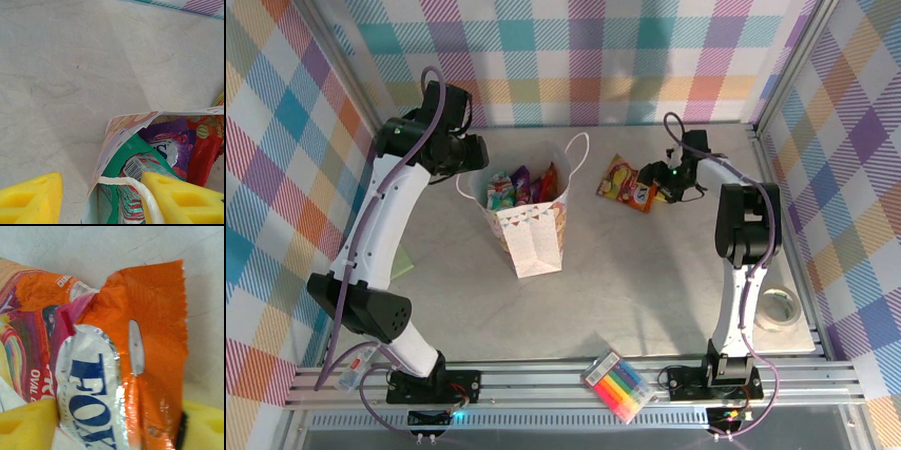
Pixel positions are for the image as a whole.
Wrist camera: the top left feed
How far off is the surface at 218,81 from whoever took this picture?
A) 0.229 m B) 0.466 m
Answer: B
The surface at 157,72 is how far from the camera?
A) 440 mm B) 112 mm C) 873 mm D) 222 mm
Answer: A
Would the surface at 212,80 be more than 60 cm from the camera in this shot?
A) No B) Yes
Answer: A
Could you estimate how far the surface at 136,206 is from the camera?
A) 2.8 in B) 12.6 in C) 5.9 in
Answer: C
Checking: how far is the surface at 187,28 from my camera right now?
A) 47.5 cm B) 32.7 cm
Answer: A
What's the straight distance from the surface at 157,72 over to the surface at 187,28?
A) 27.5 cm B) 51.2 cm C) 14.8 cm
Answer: C
